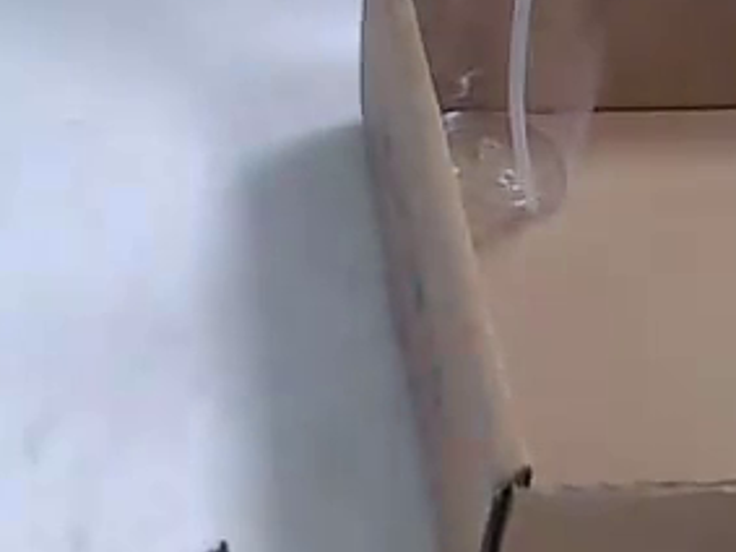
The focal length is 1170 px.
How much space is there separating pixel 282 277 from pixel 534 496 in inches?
4.21

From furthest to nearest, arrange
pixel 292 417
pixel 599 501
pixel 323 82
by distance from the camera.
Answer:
pixel 323 82 → pixel 292 417 → pixel 599 501

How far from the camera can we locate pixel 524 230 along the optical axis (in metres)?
0.28

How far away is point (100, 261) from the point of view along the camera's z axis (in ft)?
0.83

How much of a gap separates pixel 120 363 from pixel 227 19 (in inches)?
5.06

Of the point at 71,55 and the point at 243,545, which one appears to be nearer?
the point at 243,545

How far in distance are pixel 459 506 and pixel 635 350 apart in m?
0.08

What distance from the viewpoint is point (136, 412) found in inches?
8.80

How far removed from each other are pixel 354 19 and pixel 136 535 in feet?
0.56

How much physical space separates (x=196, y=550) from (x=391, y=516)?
0.115ft

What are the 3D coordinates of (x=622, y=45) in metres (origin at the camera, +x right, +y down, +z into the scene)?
(0.064, -0.057, 0.302)

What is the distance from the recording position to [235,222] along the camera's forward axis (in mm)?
264

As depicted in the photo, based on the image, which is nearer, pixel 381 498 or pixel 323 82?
pixel 381 498

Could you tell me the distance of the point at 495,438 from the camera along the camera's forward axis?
0.530ft

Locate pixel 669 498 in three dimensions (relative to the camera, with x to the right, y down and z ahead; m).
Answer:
(0.041, 0.030, 0.160)

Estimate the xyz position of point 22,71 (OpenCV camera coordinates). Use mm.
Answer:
(-89, -53, 306)

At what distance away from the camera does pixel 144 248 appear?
0.26 metres

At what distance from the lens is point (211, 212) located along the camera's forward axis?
0.27 m

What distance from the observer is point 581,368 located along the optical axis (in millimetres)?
245

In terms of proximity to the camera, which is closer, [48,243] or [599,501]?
[599,501]

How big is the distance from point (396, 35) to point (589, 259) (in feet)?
0.22

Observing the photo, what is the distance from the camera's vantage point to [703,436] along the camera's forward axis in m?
0.23

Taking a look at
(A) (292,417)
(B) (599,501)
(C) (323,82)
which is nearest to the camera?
(B) (599,501)
